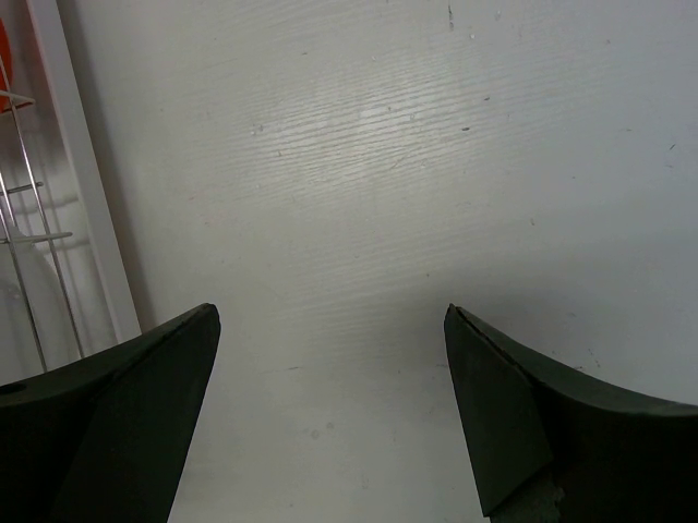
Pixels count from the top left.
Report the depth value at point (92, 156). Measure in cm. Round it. about 31 centimeters
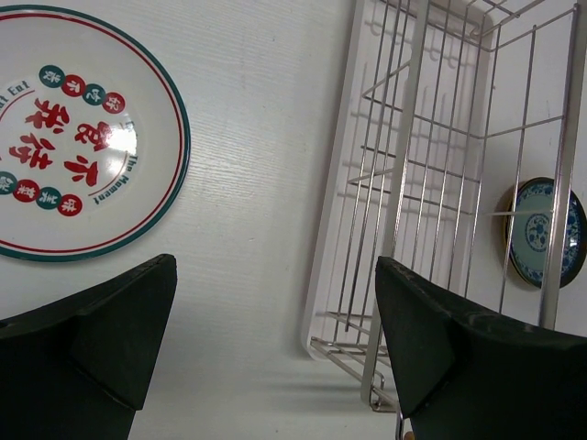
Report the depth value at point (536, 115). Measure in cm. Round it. about 51 centimeters
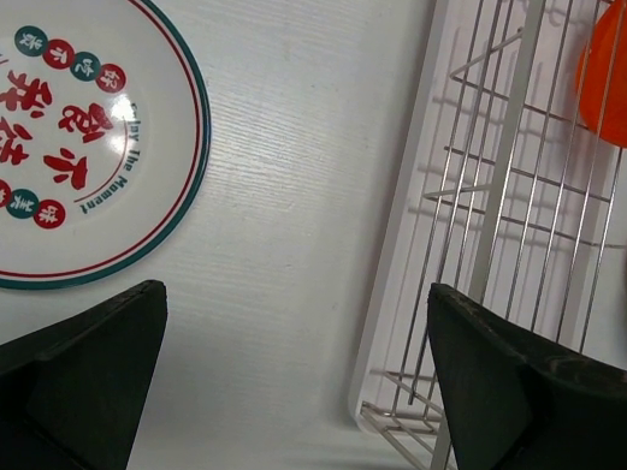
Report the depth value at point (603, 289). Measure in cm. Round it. about 44 centimeters
